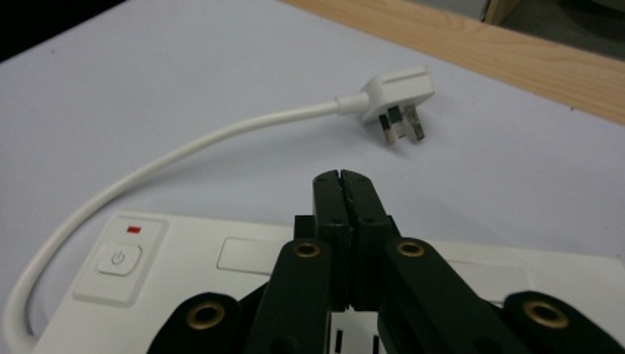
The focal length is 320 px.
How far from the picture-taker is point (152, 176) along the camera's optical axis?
19.6 centimetres

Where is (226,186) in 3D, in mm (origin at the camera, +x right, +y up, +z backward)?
(-49, -6, -185)

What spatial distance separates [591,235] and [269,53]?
235 millimetres

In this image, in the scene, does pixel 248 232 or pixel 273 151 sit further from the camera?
pixel 273 151

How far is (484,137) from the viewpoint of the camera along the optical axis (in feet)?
0.608

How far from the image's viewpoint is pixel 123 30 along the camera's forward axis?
30.9cm

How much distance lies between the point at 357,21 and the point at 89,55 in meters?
0.251

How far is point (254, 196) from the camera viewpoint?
0.585ft

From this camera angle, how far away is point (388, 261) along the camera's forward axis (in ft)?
0.222

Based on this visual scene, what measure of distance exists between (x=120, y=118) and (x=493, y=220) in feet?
0.815

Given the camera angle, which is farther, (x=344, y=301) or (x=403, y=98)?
(x=403, y=98)

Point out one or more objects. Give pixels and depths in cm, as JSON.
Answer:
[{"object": "strip", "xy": [183, 258], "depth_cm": 13.4}, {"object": "power button", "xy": [117, 260], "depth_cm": 13.5}, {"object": "plug", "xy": [391, 101], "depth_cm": 16.8}]

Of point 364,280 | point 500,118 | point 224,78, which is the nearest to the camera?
point 364,280

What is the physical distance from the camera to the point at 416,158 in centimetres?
18.2

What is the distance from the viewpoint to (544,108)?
193 mm

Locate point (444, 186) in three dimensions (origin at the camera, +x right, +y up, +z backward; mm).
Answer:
(70, -5, -170)

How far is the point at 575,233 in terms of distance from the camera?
0.147 metres

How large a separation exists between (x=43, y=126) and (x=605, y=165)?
0.362 meters
